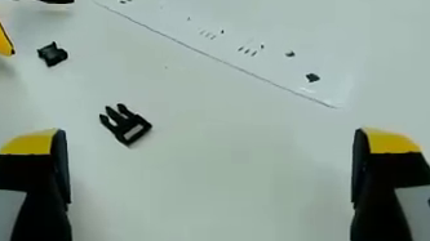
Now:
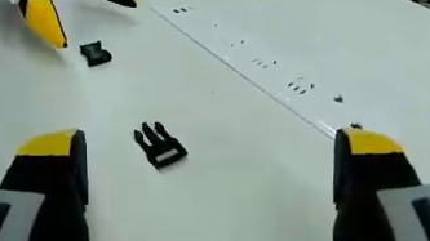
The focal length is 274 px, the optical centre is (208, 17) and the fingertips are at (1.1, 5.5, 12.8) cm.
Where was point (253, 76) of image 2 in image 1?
[203, 47]
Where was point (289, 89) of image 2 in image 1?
[240, 53]
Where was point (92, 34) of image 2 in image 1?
[46, 36]
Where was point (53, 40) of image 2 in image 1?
[1, 50]
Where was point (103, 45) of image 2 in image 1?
[59, 45]
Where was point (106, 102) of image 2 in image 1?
[69, 95]
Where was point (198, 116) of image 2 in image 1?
[158, 93]
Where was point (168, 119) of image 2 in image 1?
[128, 100]
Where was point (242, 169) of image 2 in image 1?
[207, 132]
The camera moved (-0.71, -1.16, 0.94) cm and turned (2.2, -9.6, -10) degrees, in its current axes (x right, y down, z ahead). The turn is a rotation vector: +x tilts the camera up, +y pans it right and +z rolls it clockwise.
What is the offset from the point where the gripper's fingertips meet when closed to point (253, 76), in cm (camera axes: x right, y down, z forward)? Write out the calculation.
Same point in image 1: (203, 47)
Lens distortion: too large to triangulate
Depth by eye ≈ 22.1 cm
Right of the camera ≈ 3.8 cm
Down from the camera ≈ 4.9 cm
From the fingertips = (right, down, depth) − fingertips = (3.8, 4.9, 22.1) − (1.1, 5.5, 12.8) = (2.7, -0.6, 9.3) cm
Would closing now pinch that exact spot? no
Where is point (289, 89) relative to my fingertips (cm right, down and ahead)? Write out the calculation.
Same point in image 1: (240, 53)
Lens distortion: too large to triangulate
Depth by eye ≈ 20.8 cm
Right of the camera ≈ 6.6 cm
Down from the camera ≈ 5.8 cm
From the fingertips = (right, down, depth) − fingertips = (6.6, 5.8, 20.8) − (1.1, 5.5, 12.8) = (5.5, 0.3, 8.0) cm
Would closing now pinch that exact spot? no
